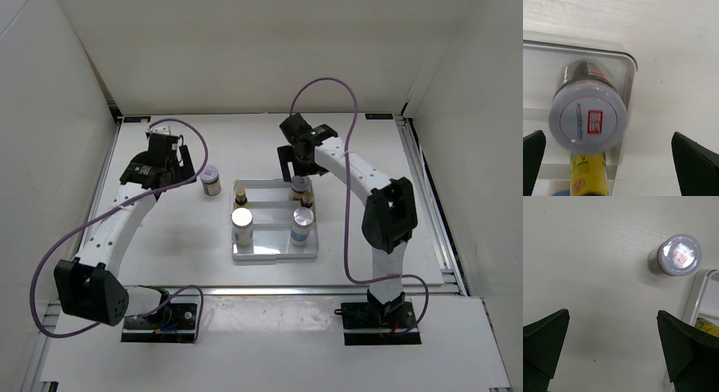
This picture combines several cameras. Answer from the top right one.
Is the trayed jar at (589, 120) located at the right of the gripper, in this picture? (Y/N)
N
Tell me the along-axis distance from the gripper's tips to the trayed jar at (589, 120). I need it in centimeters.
1.8
